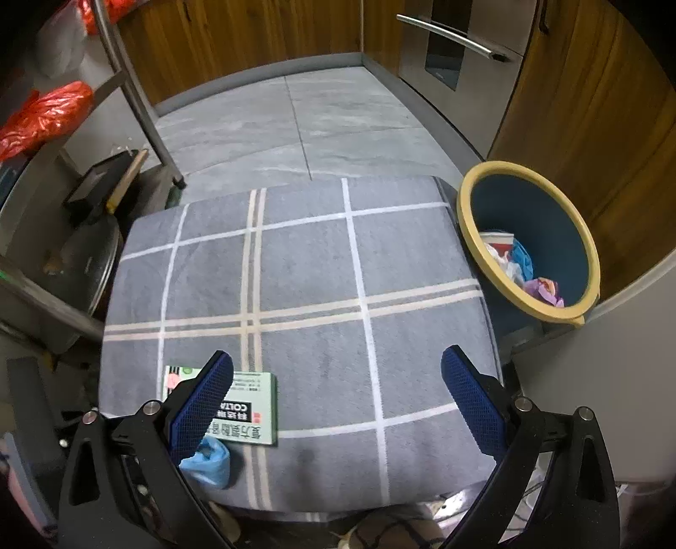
I want to know how far the yellow-rimmed blue bin seen at x=549, y=237 is from the camera.
=> 34.2 cm
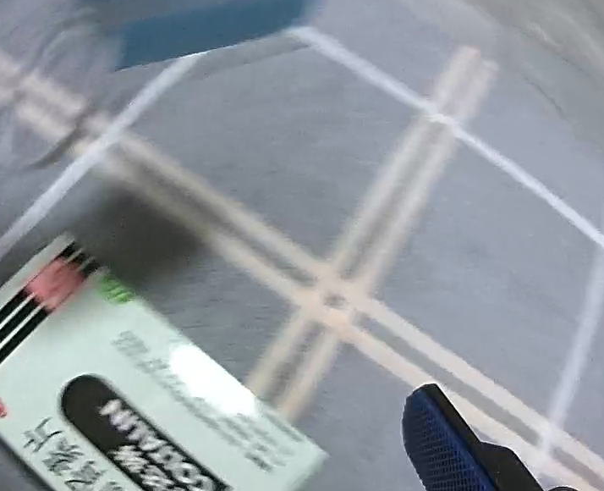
I want to know how far the pale green medicine box seen at x=137, y=429 is from the camera.
=> 15.7 cm
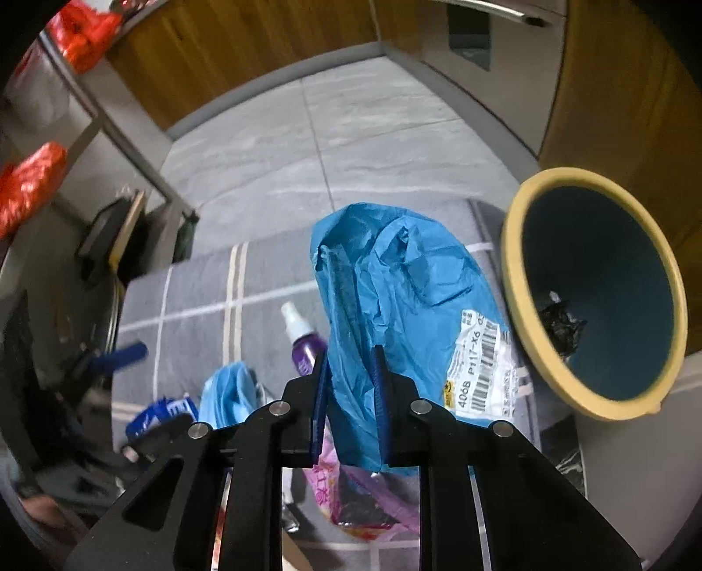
I want to know how far pixel x=306, y=196 is from the camera.
=> 61.6 cm
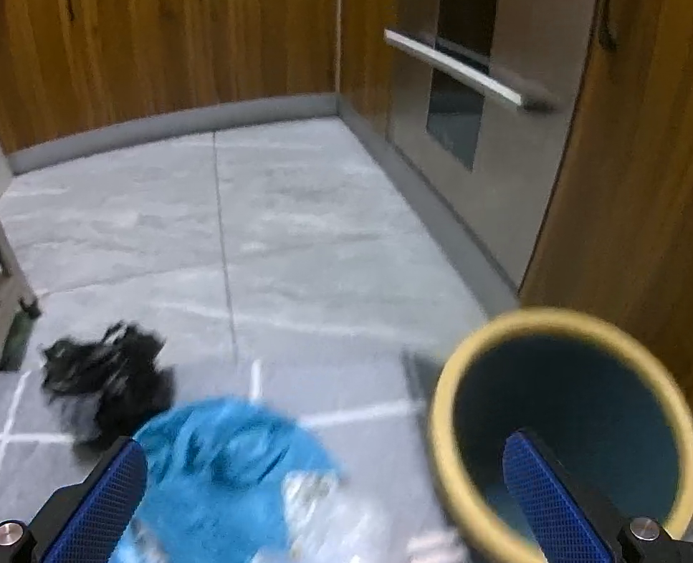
I want to know how far pixel x=477, y=369 is from the camera.
=> 37.0 cm
